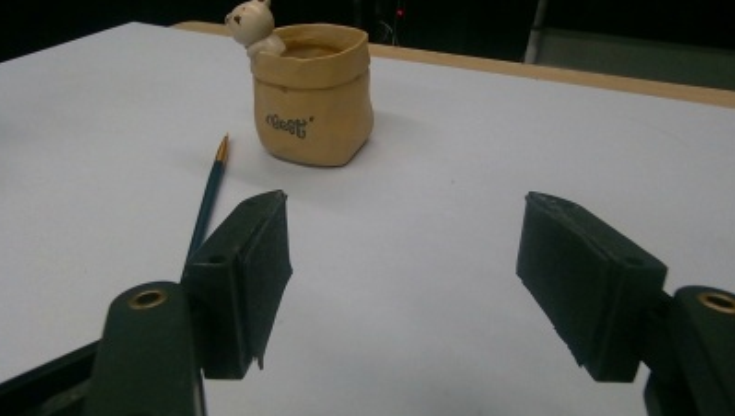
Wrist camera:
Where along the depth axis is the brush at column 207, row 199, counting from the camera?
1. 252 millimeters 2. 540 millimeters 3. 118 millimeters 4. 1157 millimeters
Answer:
1
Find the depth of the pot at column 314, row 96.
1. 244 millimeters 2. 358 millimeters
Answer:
1
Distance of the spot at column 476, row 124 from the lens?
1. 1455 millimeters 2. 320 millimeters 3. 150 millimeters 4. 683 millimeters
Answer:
2
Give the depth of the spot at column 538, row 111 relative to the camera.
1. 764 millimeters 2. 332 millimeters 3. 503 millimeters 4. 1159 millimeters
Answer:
2
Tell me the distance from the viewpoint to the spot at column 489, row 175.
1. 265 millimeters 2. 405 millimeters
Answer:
1
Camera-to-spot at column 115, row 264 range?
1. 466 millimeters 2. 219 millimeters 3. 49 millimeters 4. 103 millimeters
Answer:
2
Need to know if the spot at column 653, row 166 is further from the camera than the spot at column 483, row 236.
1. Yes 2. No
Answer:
1
